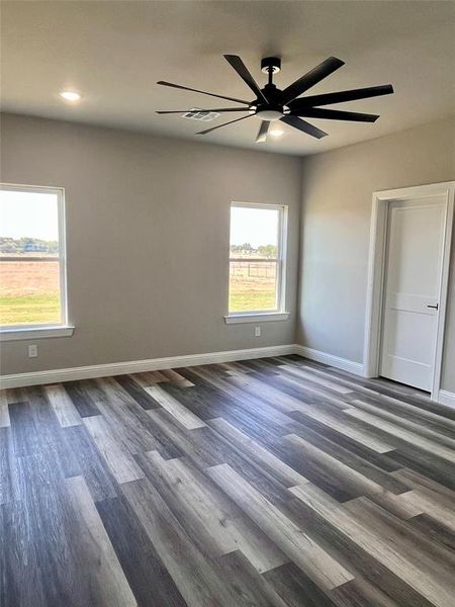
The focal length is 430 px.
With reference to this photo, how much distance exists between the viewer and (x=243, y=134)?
4.75 m

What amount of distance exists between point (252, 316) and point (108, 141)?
9.22 feet

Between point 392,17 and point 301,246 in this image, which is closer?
point 392,17

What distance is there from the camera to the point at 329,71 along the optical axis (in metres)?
2.31

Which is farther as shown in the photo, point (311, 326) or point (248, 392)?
point (311, 326)

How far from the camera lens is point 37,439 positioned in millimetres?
3295

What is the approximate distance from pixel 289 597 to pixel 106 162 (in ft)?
14.3

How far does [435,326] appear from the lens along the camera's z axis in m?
4.41

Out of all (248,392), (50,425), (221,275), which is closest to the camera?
(50,425)

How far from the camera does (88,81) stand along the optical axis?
3285 mm

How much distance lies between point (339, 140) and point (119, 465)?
13.5ft

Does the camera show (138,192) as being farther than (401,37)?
Yes

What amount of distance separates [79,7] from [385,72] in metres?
2.08

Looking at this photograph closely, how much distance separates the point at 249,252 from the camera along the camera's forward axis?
5.81 m

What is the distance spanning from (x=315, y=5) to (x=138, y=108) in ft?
7.05

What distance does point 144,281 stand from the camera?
16.6 feet

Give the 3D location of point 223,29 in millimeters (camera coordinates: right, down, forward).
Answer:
(-21, -1596, 2486)

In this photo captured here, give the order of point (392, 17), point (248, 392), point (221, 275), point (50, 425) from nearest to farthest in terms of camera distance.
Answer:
point (392, 17)
point (50, 425)
point (248, 392)
point (221, 275)

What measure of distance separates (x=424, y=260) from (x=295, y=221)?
2018 millimetres

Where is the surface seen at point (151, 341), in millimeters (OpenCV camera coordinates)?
(-930, 462, 5191)

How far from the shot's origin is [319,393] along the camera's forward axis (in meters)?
4.51

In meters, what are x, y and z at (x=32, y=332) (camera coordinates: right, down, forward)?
(-2.06, 0.30, 4.50)

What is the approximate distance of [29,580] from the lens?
6.24ft
